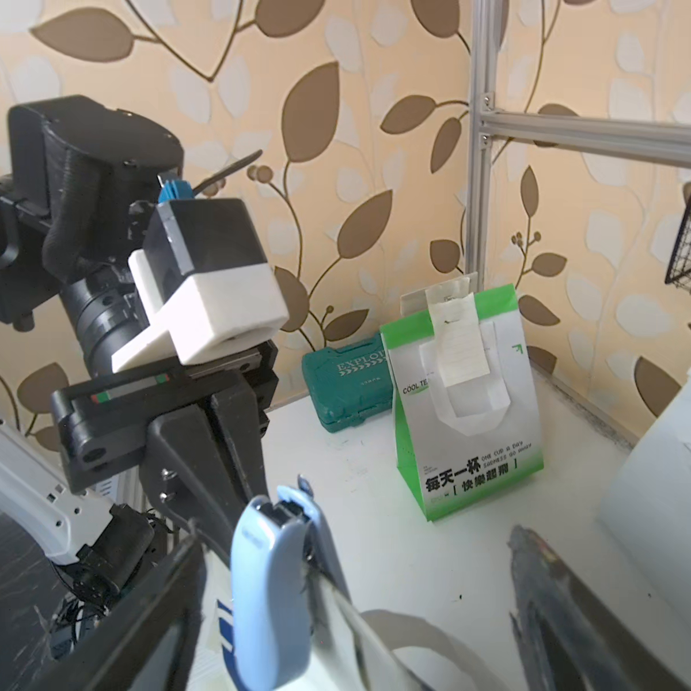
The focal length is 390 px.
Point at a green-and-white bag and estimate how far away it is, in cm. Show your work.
Location: (467, 425)
Endpoints: (394, 406), (534, 388)
Span in the image = sqrt((534 - 394)**2 + (406 - 388)**2) = 141 px
True span ~ 20.3 cm
Depth = focal length * true span / span in the image = 390 * 20.3 / 141 = 56.1 cm
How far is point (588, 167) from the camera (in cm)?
57.7
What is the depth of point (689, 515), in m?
0.417
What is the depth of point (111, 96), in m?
0.528
